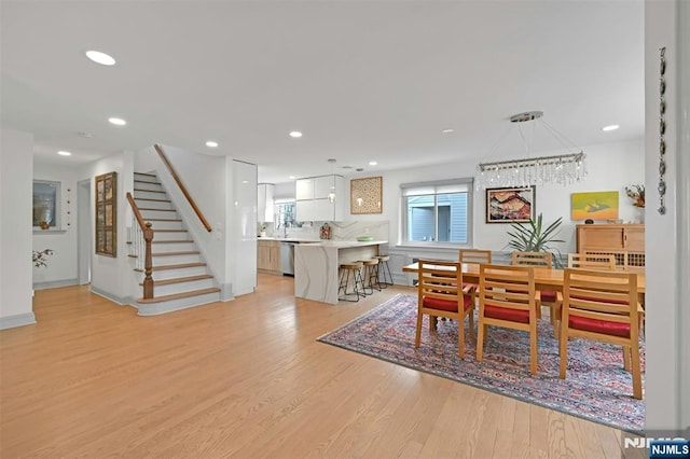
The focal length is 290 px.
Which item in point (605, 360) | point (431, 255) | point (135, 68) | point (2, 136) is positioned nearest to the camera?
point (135, 68)

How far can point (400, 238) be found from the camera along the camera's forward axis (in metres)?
6.38

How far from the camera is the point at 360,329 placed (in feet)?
11.8

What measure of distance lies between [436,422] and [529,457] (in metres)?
0.51

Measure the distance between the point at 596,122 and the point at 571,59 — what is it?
1894 mm

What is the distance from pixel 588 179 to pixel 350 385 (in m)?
4.77

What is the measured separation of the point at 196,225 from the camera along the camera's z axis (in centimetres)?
562

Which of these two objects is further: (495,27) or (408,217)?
(408,217)

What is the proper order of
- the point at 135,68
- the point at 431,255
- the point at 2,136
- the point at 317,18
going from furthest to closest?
1. the point at 431,255
2. the point at 2,136
3. the point at 135,68
4. the point at 317,18

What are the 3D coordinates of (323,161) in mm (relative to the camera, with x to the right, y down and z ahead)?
(-392, -1277, 5449)

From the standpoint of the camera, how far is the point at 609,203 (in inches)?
172

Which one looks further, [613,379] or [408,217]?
[408,217]

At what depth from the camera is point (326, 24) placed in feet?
5.57

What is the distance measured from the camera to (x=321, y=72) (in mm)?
2242

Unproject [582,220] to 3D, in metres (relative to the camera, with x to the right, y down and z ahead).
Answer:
(3.70, -0.14, 4.55)

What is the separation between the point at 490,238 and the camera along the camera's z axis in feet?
17.4

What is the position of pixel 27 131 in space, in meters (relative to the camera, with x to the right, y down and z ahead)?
(-4.05, -1.24, 3.73)

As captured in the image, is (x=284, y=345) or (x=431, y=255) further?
(x=431, y=255)

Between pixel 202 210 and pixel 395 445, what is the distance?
510 cm

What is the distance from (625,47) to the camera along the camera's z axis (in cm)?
194

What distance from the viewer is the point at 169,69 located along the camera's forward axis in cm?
219

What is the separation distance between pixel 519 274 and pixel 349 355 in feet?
6.12

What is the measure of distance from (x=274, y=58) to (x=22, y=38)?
5.04 feet
